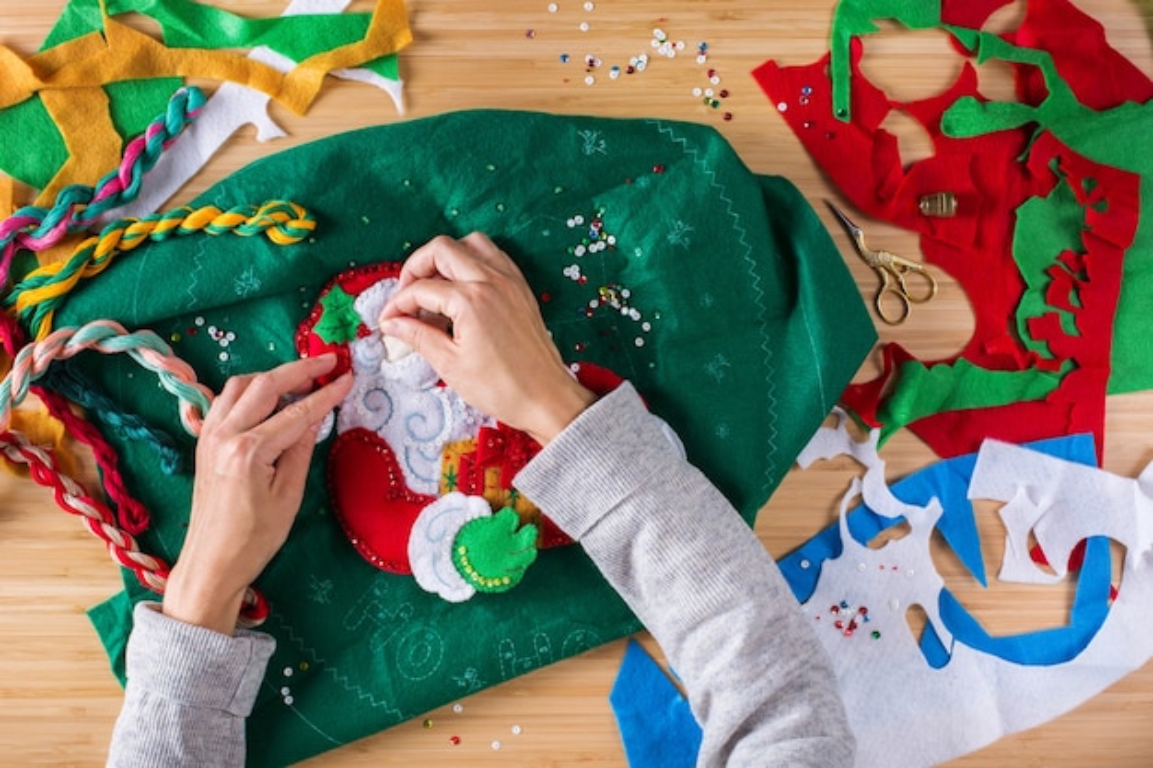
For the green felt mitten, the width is 4.8 centimetres.
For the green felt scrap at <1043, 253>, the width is 4.7 centimetres.
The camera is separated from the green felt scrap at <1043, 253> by 110.7 centimetres.
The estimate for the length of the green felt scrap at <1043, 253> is 11.4 centimetres.
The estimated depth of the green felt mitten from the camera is 99.0 centimetres.
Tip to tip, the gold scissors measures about 9.0 centimetres.
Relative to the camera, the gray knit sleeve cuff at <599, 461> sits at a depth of 93.1 centimetres.
